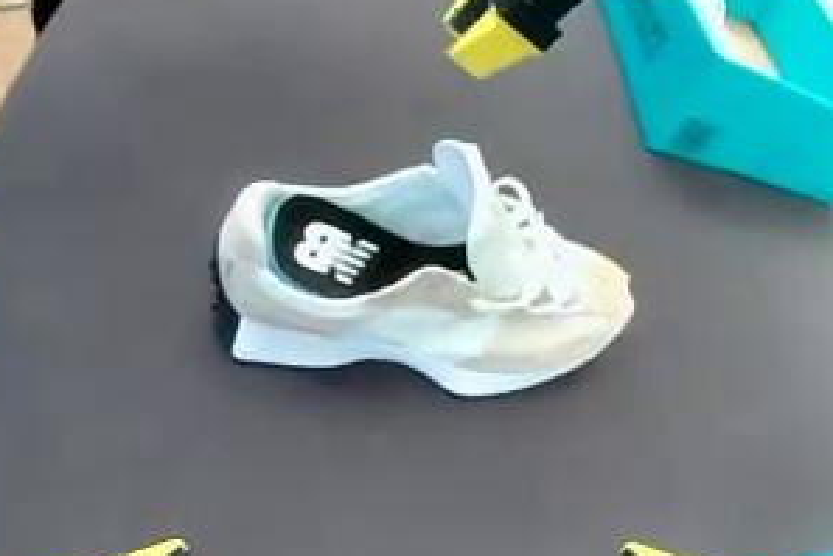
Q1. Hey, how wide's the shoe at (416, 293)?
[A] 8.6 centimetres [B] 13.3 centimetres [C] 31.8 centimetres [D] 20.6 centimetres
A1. [B] 13.3 centimetres

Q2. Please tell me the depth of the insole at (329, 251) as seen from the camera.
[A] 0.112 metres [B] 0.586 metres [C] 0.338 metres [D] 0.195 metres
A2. [C] 0.338 metres

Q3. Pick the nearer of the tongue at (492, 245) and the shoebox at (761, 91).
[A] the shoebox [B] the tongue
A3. [B] the tongue

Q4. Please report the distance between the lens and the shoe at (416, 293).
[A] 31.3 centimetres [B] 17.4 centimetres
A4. [A] 31.3 centimetres

